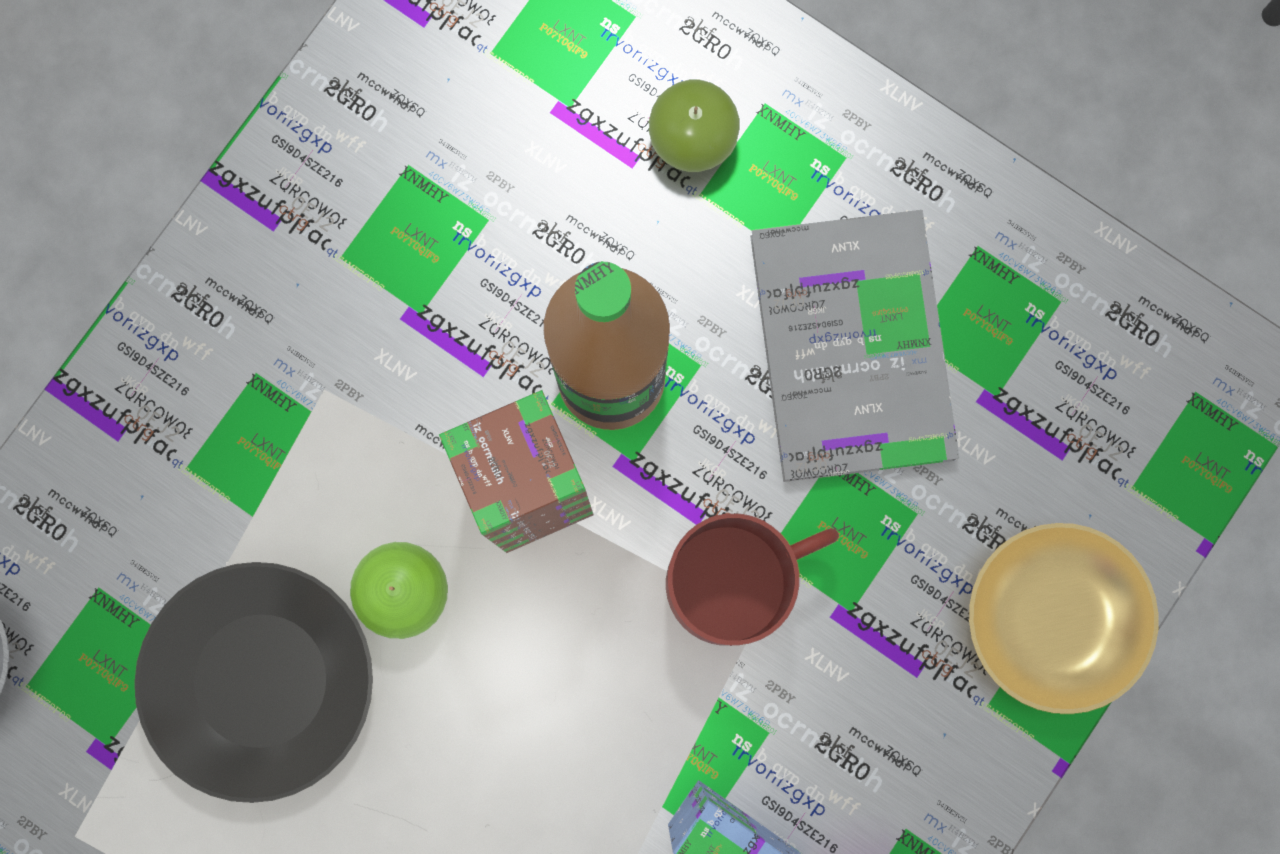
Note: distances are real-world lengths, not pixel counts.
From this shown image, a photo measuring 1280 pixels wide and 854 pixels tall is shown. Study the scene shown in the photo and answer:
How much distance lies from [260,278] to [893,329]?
44.8cm

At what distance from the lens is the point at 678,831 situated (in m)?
1.080

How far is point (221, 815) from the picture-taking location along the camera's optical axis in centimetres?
119.3

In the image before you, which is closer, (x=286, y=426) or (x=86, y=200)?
(x=286, y=426)

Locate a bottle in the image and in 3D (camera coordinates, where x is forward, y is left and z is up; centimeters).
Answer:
(608, 345), at (100.0, 1.8, 4.7)

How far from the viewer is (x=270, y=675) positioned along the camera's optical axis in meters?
1.201

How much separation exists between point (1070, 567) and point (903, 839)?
219 millimetres

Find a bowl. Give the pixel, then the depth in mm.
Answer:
(1063, 618), 1207 mm

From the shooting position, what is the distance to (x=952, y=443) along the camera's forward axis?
3.969 feet

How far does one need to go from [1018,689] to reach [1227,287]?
3.414 ft

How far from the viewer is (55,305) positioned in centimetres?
205.8

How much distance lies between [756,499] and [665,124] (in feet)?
0.875

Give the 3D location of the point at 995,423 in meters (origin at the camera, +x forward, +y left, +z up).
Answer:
(1.228, -0.250, 0.002)

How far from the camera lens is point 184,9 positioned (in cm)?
210.4

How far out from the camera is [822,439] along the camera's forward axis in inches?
47.63

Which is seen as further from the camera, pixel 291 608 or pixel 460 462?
pixel 291 608

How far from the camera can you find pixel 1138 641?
118.9cm

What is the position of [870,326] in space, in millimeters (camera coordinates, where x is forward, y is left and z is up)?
(1220, -161, 70)
